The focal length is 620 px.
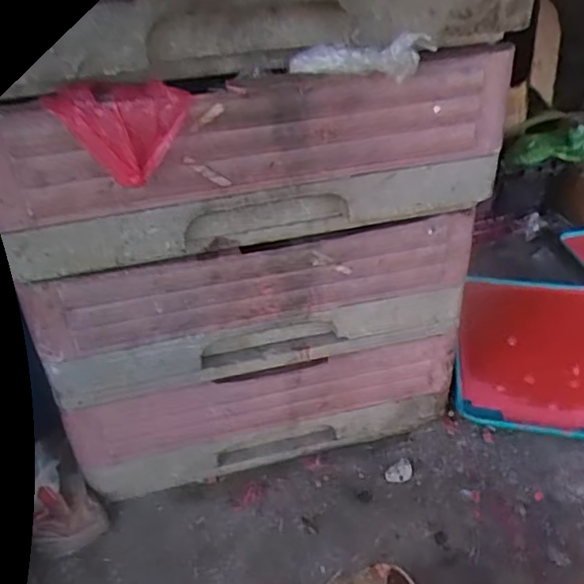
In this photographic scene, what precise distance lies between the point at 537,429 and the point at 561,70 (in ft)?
3.156

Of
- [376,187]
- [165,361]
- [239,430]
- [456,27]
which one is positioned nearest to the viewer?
[456,27]

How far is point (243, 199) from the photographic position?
68.4cm

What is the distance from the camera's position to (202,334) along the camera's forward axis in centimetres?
81.0

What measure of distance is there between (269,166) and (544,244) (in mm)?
1029

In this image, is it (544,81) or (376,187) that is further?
(544,81)

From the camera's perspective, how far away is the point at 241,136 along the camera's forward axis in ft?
2.083

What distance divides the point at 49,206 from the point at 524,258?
1138 mm

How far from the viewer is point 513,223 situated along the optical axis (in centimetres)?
151.7

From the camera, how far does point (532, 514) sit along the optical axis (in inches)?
36.26

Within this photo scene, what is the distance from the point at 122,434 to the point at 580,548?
0.683 m

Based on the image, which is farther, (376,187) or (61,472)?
(61,472)

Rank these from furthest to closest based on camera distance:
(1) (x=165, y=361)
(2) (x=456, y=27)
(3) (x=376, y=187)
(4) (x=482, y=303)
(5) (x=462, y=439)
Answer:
(4) (x=482, y=303)
(5) (x=462, y=439)
(1) (x=165, y=361)
(3) (x=376, y=187)
(2) (x=456, y=27)

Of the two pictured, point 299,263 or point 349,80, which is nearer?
point 349,80

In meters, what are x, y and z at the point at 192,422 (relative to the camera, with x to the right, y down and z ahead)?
(-0.145, 0.191, 0.899)

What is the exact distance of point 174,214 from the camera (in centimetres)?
67.1

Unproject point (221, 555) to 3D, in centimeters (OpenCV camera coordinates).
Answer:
(-10.1, 37.7, 87.9)

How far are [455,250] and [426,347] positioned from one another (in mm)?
175

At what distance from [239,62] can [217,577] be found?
0.669 meters

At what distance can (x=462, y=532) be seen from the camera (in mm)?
904

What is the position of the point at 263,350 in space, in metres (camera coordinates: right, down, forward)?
(-0.040, 0.083, 0.882)

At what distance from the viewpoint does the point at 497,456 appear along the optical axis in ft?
3.320

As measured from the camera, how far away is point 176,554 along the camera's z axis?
2.889 ft
